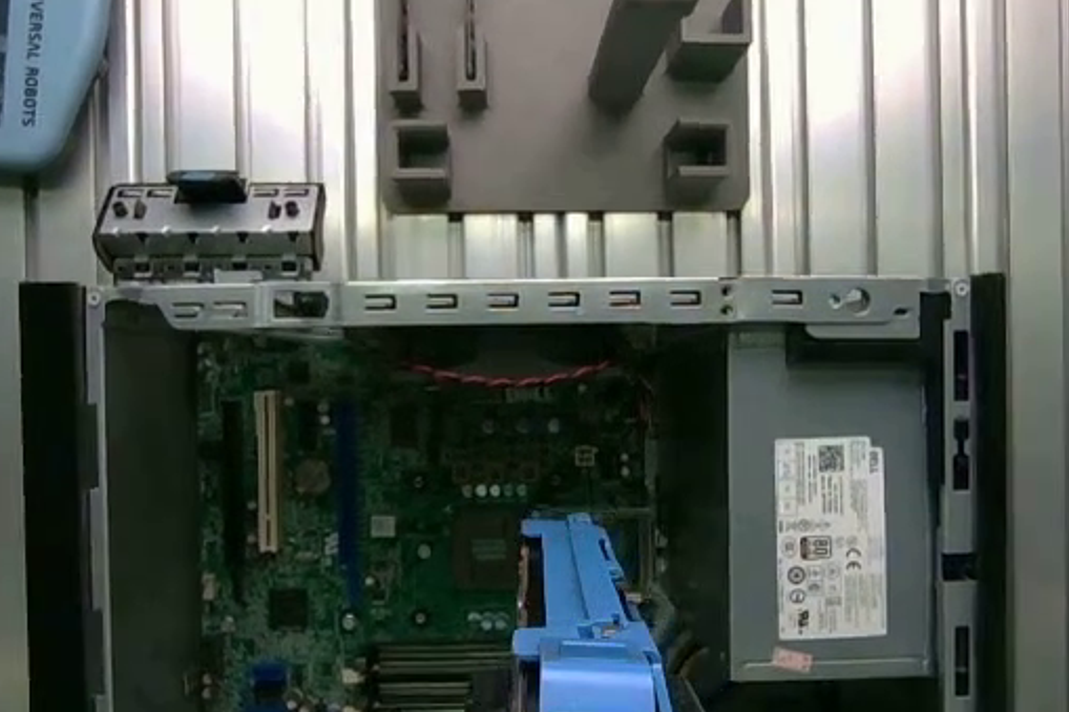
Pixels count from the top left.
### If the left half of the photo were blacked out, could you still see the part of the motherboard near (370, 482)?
no

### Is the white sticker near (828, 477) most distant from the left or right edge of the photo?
left

